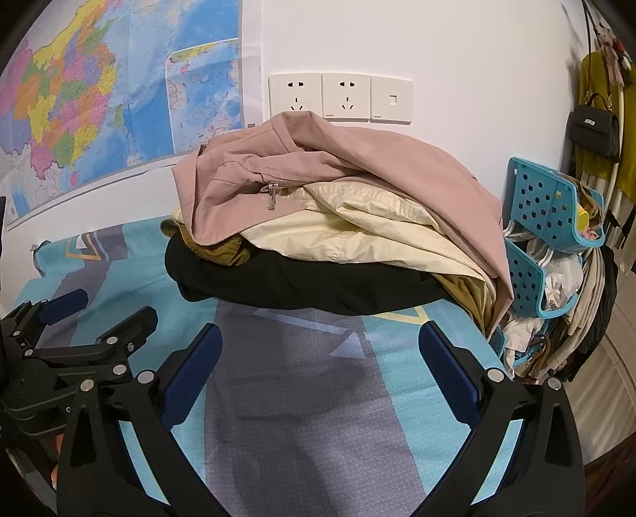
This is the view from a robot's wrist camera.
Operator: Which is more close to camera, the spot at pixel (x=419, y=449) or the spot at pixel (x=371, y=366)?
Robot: The closer one is the spot at pixel (x=419, y=449).
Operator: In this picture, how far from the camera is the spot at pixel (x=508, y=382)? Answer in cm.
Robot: 6 centimetres or so.
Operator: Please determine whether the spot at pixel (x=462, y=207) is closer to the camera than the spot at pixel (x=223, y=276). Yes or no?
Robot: yes
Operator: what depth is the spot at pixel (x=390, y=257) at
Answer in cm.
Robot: 25 centimetres from the camera.
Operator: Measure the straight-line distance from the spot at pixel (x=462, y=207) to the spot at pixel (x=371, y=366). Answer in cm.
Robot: My estimate is 19 centimetres.
